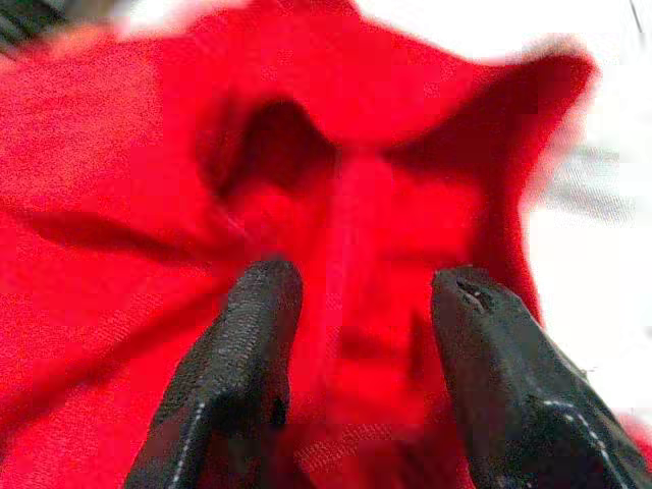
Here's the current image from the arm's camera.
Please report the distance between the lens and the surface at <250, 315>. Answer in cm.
around 7.1 centimetres

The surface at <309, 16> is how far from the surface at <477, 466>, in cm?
around 13.2 centimetres

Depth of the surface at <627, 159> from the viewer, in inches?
around 6.9 inches

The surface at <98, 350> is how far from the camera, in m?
around 0.115 metres

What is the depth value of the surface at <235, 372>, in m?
around 0.061 metres

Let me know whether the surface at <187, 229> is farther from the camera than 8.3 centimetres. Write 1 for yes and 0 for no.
1

